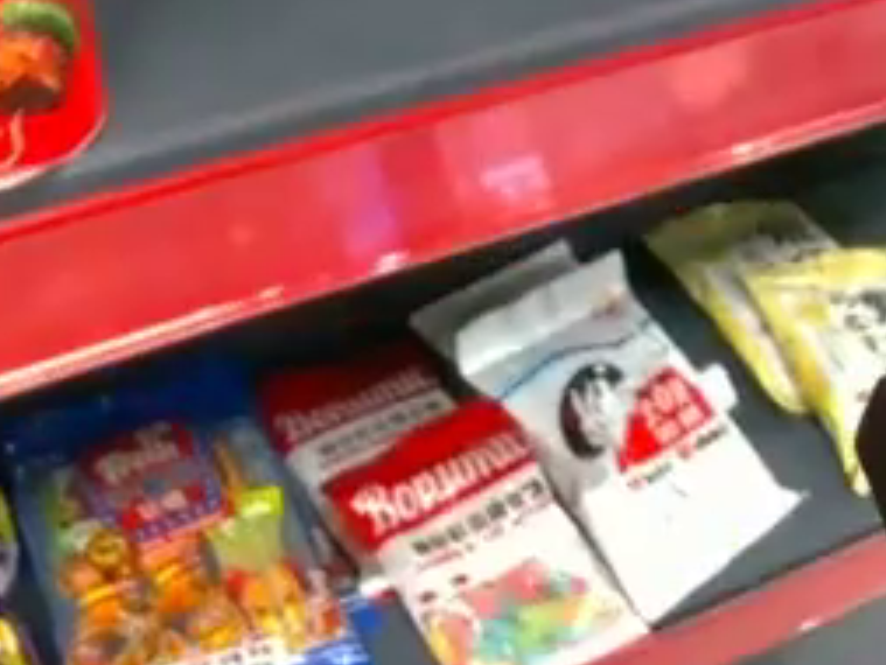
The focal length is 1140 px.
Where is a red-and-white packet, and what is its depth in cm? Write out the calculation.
Location: (492, 565)
Edge pixels: (406, 607), (561, 510)
Size in the image = √((561 − 406)² + (607 − 510)²) = 183 px
Real size ≈ 10.8 cm
Depth = focal length × real size / size in the image = 1140 × 10.8 / 183 = 67.3 cm
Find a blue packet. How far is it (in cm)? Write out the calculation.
Location: (204, 607)
Edge pixels: (46, 594), (304, 513)
Size in the image = √((304 − 46)² + (594 − 513)²) = 270 px
Real size ≈ 15.4 cm
Depth = focal length × real size / size in the image = 1140 × 15.4 / 270 = 65.0 cm
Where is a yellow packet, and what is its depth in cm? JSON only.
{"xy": [856, 323], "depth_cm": 79.6}
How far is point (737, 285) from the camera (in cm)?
81.8
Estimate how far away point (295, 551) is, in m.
0.66
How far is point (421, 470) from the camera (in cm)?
68.4
